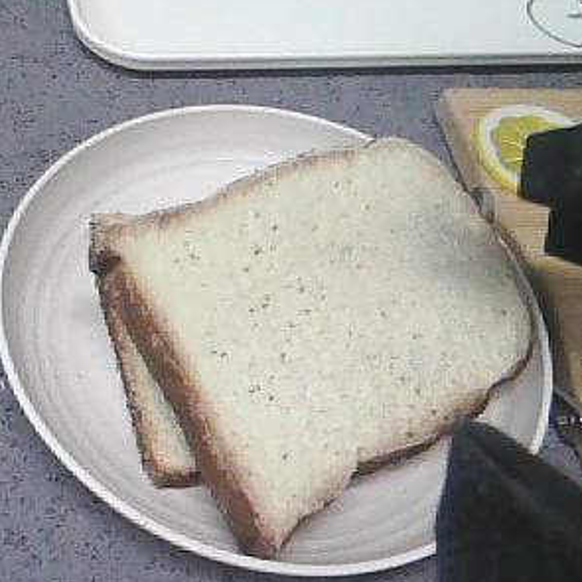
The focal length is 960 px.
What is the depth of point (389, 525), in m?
0.315
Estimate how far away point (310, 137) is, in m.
0.402
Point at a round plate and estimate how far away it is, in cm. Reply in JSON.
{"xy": [156, 160], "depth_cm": 39.2}
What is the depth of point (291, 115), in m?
0.400
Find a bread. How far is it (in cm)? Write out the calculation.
Pixel: (328, 308)
Opposite edges: (131, 399), (522, 289)
Size in pixels = sqrt((522 - 131)^2 + (399 - 289)^2) = 406 px
True size: about 14.7 cm
Distance from the camera = focal length * true size / size in pixels = 960 * 14.7 / 406 = 34.8 cm
